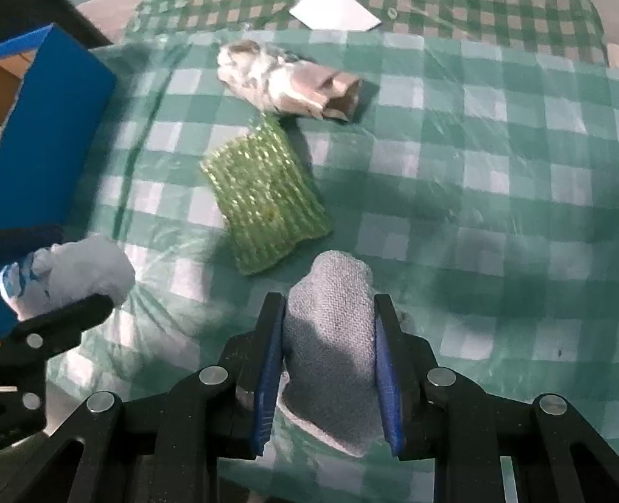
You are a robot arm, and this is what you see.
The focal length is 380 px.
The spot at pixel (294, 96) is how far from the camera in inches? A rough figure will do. 10in
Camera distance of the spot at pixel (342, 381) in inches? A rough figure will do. 4in
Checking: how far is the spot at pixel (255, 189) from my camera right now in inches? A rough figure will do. 11in
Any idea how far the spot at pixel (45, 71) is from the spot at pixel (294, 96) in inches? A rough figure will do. 10in
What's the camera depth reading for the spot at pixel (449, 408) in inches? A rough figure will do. 3in
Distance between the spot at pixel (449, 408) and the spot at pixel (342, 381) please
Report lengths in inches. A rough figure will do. 2in
